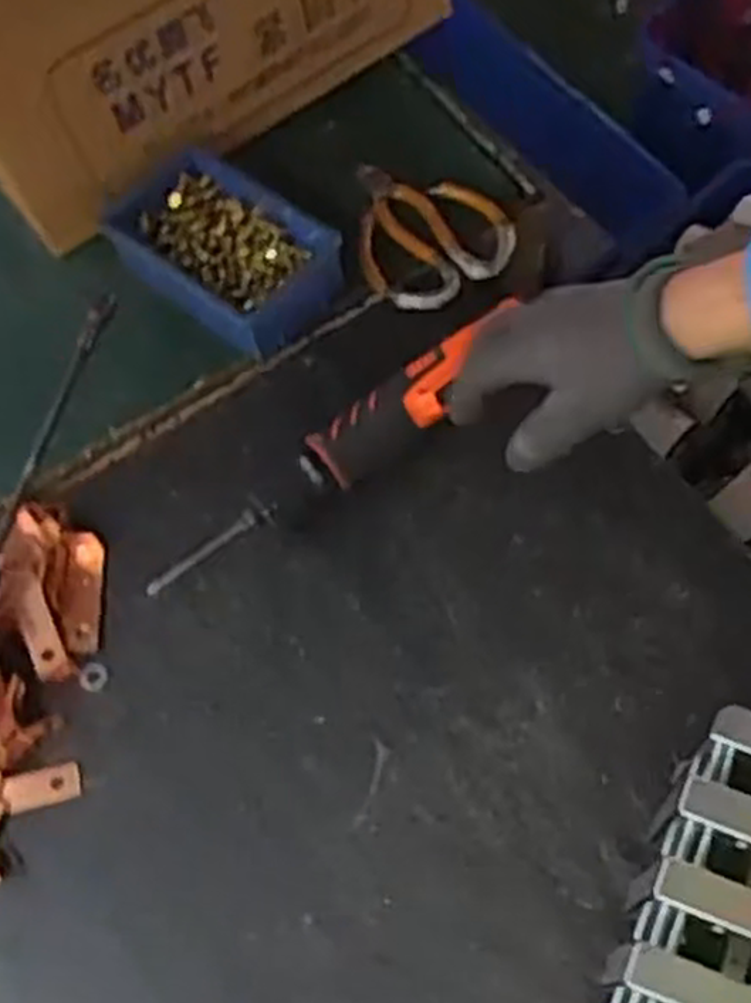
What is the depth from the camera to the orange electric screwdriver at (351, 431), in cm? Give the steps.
Opposite edges: (145, 591), (514, 299)
True size across the line of sight ≈ 30.2 cm
Size in the image = √((514 - 145)² + (591 - 299)²) = 471 px
Focal length ≈ 1040 px
Depth = focal length × true size / size in the image = 1040 × 30.2 / 471 = 66.7 cm
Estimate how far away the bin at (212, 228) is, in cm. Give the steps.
Opposite edges: (136, 184), (320, 318)
True size across the line of sight ≈ 15.8 cm
Size in the image = √((320 - 136)² + (318 - 184)²) = 228 px
Depth = focal length × true size / size in the image = 1040 × 15.8 / 228 = 72.1 cm
